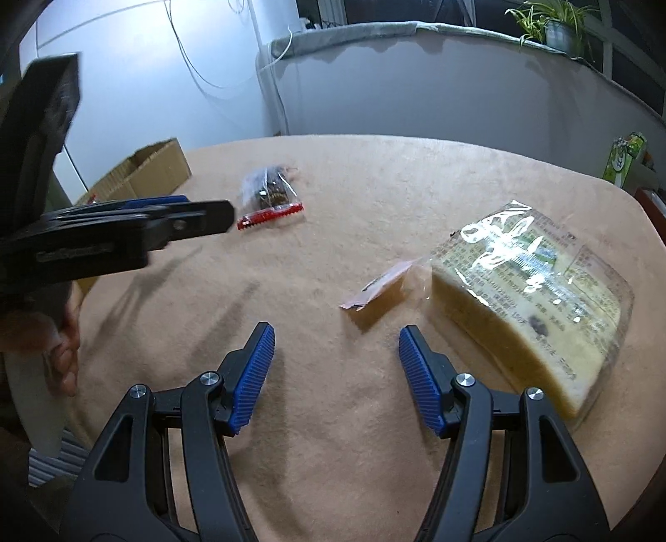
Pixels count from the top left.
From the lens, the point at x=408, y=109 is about 59 cm away.
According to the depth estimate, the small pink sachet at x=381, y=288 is 13 cm from the camera.
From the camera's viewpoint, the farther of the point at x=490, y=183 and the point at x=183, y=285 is the point at x=490, y=183.
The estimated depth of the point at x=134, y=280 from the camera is 19 cm.
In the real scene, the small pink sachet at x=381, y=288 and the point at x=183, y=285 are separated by 14 cm, point to point.
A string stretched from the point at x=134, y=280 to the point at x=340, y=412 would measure 21 cm.
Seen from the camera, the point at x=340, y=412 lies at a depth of 10 cm.
